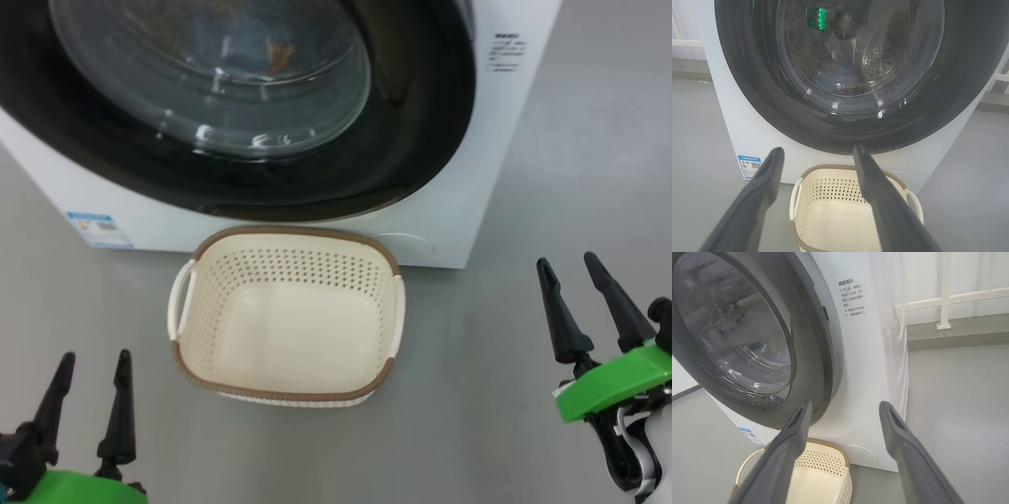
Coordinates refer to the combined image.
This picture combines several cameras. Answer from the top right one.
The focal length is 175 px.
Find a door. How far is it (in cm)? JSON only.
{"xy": [970, 84], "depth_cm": 31.1}
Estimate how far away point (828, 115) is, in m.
0.390
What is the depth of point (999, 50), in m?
0.268
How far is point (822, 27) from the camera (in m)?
0.321
